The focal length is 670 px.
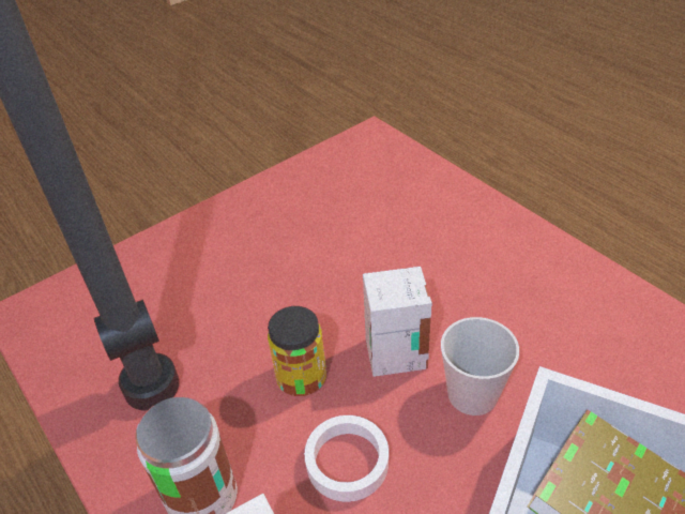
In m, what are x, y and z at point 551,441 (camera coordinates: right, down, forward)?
(0.246, 0.217, 0.783)

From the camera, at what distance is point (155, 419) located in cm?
66.9

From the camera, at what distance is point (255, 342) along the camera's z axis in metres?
0.924

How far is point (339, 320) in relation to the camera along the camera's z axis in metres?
0.944

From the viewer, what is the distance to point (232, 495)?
29.21 inches

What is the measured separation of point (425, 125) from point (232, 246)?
1.586m

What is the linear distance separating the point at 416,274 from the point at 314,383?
0.189 meters

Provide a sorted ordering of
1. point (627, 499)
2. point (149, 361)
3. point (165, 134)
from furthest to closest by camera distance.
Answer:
point (165, 134) > point (149, 361) > point (627, 499)

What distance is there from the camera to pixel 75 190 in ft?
2.108

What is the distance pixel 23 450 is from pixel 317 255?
3.364 feet

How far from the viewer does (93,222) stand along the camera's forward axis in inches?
26.52

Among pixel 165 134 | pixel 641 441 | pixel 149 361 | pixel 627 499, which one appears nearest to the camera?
pixel 627 499

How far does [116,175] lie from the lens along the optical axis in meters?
2.379

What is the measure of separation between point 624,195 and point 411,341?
1.587m

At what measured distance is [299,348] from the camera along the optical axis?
2.582 feet

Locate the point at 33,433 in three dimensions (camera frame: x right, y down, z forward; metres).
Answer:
(-0.755, 0.430, 1.630)

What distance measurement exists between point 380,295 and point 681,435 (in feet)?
1.148

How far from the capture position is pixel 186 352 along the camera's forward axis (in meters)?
0.917

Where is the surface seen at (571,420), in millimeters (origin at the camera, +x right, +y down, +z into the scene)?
(254, 182, 741)

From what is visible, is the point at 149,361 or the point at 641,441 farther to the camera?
the point at 149,361

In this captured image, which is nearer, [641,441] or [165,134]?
[641,441]

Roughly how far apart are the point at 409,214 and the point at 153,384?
1.617ft
